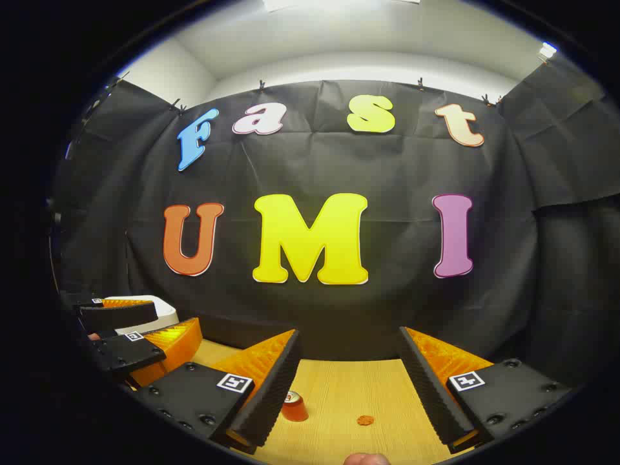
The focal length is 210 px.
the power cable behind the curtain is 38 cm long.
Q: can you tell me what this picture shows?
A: a fisheye view of black and orange gripper jaws over a wooden table, with colorful letters spelling "fast umi" on a black cloth behind it.
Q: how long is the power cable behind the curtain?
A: 38 cm
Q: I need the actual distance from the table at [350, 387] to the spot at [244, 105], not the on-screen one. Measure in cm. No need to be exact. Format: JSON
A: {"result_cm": 131}
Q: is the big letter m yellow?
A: yes, it's yellow
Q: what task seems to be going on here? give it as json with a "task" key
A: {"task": "using a gripper to handle small items on a wooden table"}
